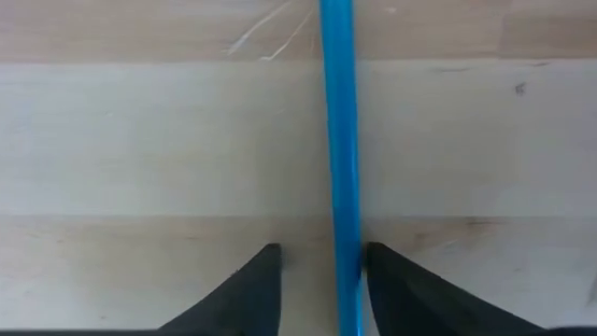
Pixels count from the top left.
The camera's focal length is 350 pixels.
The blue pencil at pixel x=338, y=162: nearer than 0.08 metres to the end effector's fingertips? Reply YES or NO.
YES
